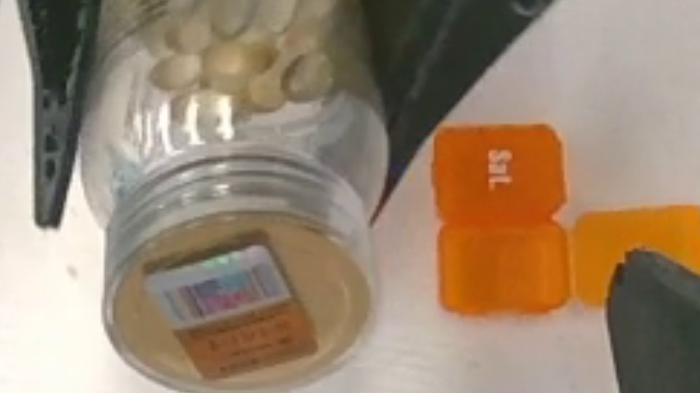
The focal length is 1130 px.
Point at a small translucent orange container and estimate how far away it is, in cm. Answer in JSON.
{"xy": [493, 267], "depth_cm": 34.1}
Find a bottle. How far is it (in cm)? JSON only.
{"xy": [235, 137], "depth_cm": 16.4}
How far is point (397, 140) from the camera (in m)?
0.201
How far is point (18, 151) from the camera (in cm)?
37.9
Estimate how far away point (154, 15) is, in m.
0.180
